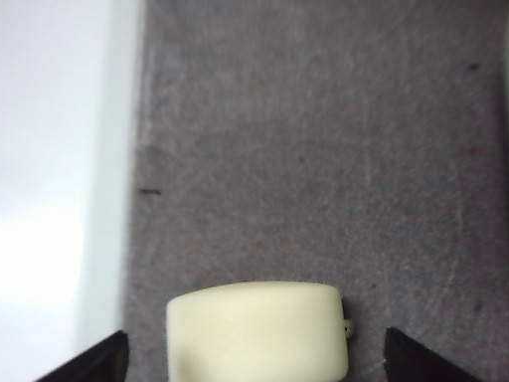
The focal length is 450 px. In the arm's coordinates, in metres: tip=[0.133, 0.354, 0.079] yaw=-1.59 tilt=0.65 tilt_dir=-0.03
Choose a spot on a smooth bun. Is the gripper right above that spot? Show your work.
Smooth bun: pixel (256, 339)
Where the gripper would land: (259, 346)
Offset right in the image ≈ -0.001 m
Offset up in the image ≈ 0.003 m
Image right, in the arm's axes = (cos(yaw), sin(yaw)) = (cos(-1.59), sin(-1.59)) = (-0.019, -1.000)
Image up, in the arm's axes = (-sin(yaw), cos(yaw)) = (1.000, -0.019)
Move = offset right × image right + offset up × image up = -0.001 × (-0.019, -1.000) + 0.003 × (1.000, -0.019) = (0.003, 0.001) m
New position = tip + move = (0.133, 0.354) + (0.003, 0.001) = (0.136, 0.355) m
Distance to move = √(0.003² + 0.001²) = 0.003 m
Lined up (within 0.02 m)? 0.003 < 0.02, so yes
